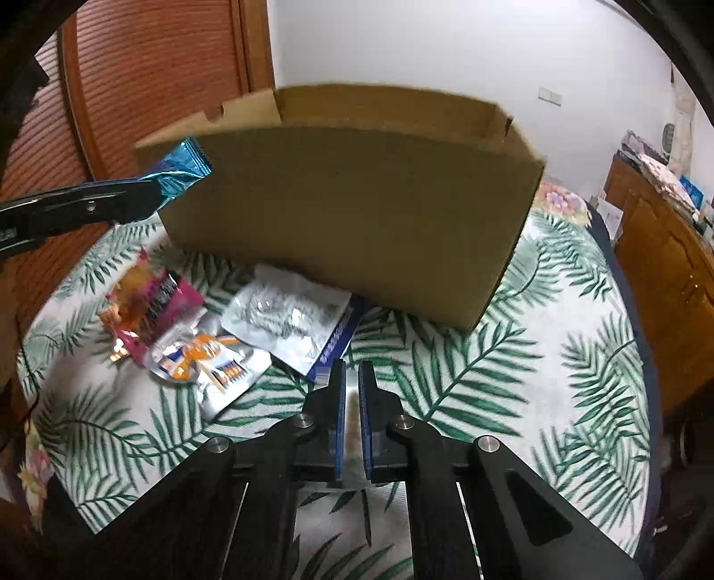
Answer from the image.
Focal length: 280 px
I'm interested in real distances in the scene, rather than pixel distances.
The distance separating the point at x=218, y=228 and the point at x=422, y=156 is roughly 167 mm.
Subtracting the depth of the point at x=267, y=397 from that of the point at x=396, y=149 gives -47 mm.
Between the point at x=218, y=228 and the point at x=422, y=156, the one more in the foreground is the point at x=422, y=156.
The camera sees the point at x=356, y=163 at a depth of 117 mm.
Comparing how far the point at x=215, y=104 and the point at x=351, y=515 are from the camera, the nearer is the point at x=351, y=515.
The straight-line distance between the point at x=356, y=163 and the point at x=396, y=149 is 21 mm.
